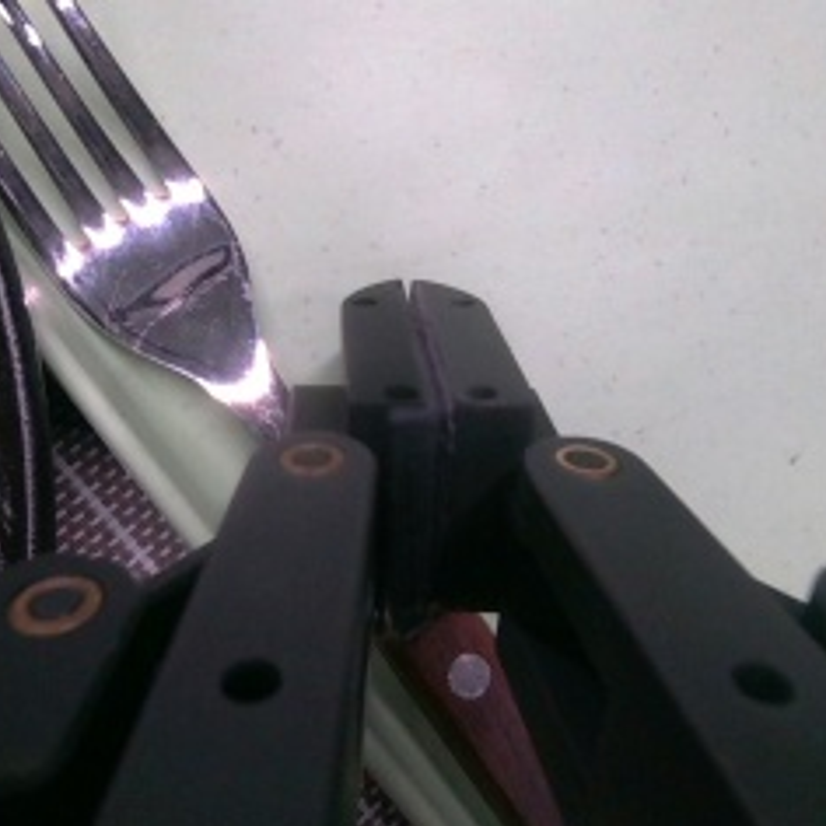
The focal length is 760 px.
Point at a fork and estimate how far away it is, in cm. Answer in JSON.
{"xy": [148, 267], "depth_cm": 10.3}
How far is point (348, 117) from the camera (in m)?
0.110
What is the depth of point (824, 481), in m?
0.117
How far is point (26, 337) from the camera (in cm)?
8.7
